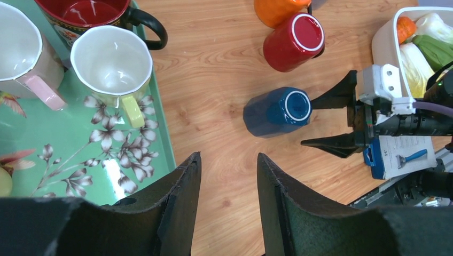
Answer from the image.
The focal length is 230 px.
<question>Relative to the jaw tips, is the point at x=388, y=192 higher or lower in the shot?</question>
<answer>In the shot, the point at x=388, y=192 appears lower than the jaw tips.</answer>
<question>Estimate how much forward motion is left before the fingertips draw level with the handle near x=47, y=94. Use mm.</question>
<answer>About 101 mm along the axis.</answer>
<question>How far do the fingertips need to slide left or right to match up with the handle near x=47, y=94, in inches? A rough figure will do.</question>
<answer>8 in left or so.</answer>
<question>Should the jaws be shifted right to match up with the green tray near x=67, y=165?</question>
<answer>no</answer>
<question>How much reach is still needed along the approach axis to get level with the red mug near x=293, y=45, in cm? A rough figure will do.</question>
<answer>29 cm from the fingertips.</answer>
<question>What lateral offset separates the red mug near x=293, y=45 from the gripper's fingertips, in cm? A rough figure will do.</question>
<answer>For the red mug near x=293, y=45: 11 cm right.</answer>
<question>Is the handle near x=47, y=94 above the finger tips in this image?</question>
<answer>Yes.</answer>
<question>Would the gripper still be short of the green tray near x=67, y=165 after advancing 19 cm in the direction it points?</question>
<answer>no</answer>
